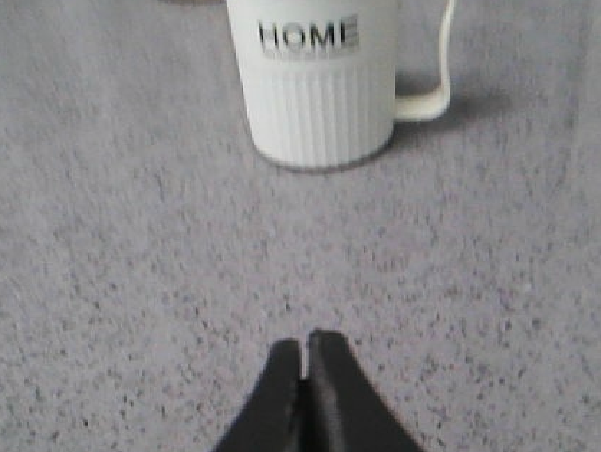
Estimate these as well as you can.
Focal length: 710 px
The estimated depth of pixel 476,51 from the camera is 17.5 inches.
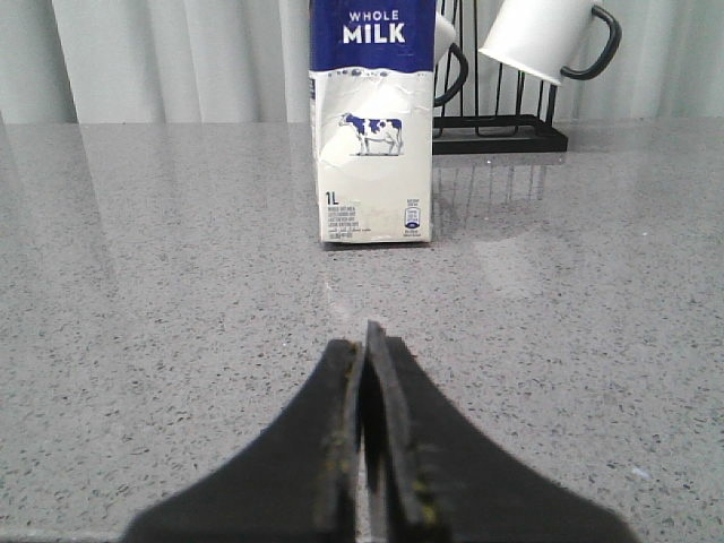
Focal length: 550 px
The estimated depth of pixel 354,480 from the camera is 3.0 inches.
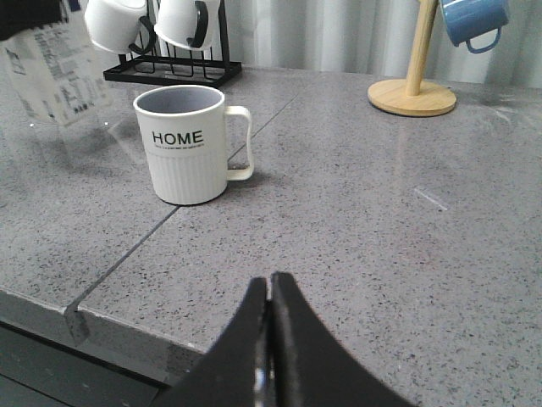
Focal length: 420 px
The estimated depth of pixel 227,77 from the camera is 29.1 inches.
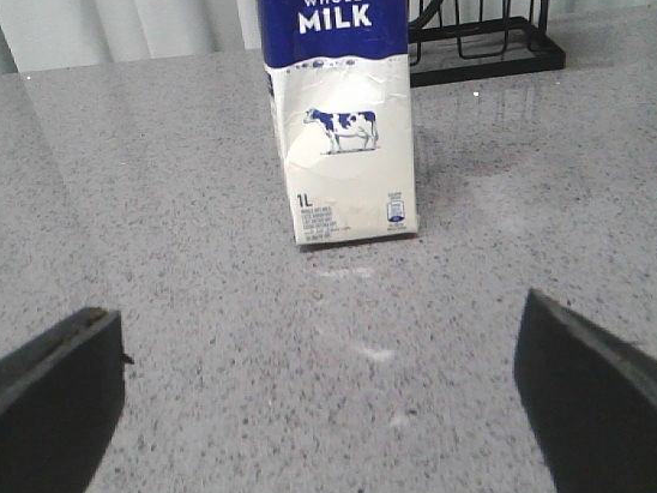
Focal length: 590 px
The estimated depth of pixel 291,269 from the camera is 13.7 inches.
